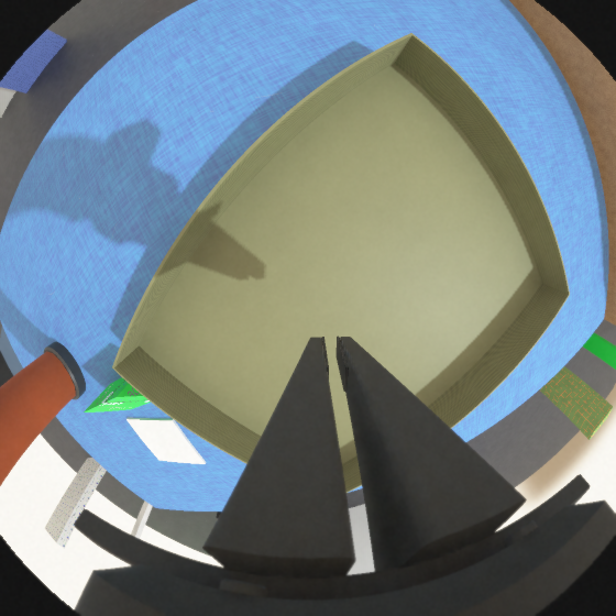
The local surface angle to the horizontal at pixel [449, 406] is 90°.
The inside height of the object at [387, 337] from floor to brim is 4 cm.
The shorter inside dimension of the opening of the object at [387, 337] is 28 cm.
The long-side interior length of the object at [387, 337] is 36 cm.
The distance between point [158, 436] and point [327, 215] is 33 cm.
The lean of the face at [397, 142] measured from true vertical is 90°.
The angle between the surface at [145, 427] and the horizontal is 0°.
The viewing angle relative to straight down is 20°.
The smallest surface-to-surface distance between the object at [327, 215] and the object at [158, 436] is 6 cm.
